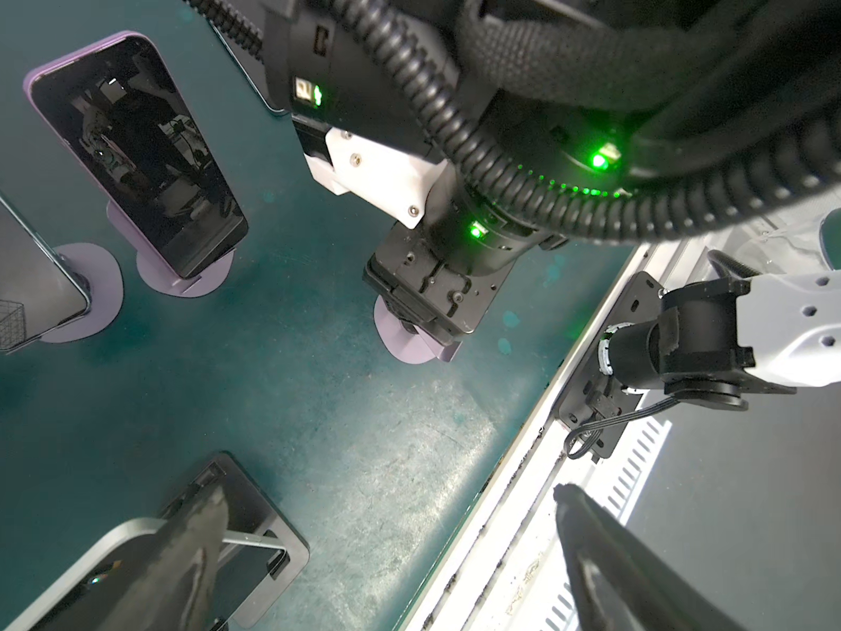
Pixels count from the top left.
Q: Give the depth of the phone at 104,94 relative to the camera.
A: It's roughly 0.201 metres from the lens.
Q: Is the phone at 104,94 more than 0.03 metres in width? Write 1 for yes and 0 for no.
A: 1
